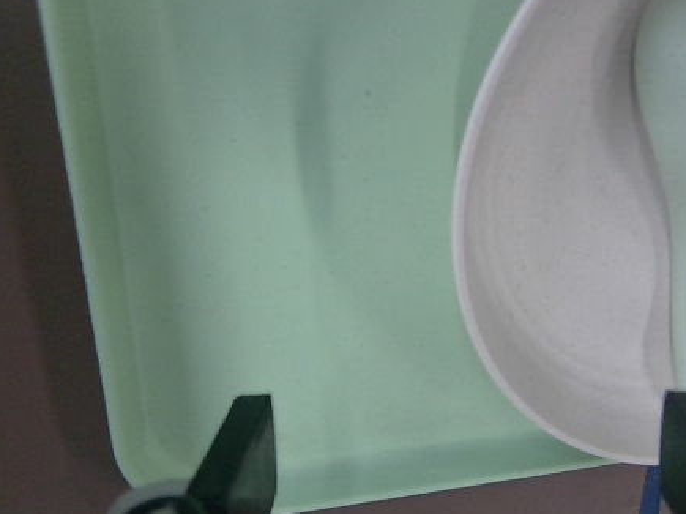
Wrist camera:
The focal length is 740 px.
- Estimate depth: the spot at pixel (5, 117).
Options: 18cm | 11cm
- 18cm
- Distance of the spot at pixel (328, 186) from the lens?
Options: 10cm | 90cm | 43cm | 20cm
- 20cm
- For the spot at pixel (549, 459) and the spot at pixel (355, 265), which is farther from the camera?
Options: the spot at pixel (355, 265) | the spot at pixel (549, 459)
- the spot at pixel (549, 459)
- Tell me the distance from the camera to the spot at pixel (149, 27).
Options: 18cm | 84cm | 8cm | 39cm
- 18cm
- What's the depth of the spot at pixel (336, 144) in this frame?
Options: 4cm | 7cm | 20cm | 12cm
- 20cm
- Range to the spot at pixel (618, 122)?
Options: 21cm | 11cm
- 21cm
- Estimate how far the spot at pixel (618, 122) lies from the spot at pixel (336, 144) in the physical scene.
Options: 16cm | 9cm | 57cm | 30cm
- 9cm
